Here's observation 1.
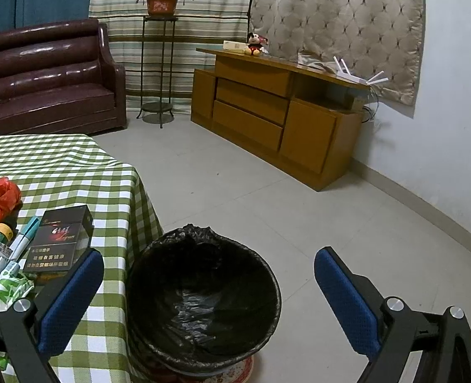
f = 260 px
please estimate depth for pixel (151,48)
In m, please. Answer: 1.89 m
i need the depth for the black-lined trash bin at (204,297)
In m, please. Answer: 0.42 m
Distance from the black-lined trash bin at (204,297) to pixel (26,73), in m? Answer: 2.31 m
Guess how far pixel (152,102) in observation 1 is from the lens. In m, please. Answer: 2.15 m
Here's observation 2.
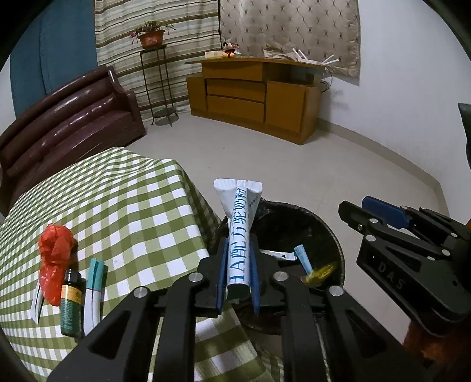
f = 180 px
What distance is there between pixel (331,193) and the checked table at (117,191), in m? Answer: 1.09 m
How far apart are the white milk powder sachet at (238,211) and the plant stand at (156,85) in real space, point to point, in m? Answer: 2.17 m
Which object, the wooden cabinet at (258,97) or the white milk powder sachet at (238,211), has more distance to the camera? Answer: the wooden cabinet
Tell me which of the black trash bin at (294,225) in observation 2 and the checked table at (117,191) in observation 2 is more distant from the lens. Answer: the black trash bin
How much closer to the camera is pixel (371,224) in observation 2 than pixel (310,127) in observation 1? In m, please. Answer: 1.31 m
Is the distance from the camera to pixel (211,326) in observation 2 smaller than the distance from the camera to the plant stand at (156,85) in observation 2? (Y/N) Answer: Y
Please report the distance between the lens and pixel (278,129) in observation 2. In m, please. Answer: 1.40 m
